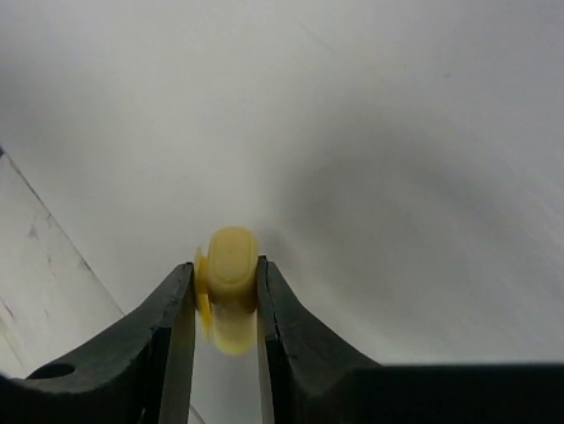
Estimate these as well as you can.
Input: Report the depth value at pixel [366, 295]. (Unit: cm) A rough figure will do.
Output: I'd say 17cm.
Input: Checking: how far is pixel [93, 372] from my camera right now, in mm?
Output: 70mm, roughly.
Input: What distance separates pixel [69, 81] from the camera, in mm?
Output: It's 239mm away.
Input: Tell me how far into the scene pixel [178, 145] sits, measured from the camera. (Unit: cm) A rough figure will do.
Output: Pixel [178, 145] sits about 21cm away.
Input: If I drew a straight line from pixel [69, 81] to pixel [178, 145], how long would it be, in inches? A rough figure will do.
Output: 3in
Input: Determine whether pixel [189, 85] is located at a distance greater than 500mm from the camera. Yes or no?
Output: No.
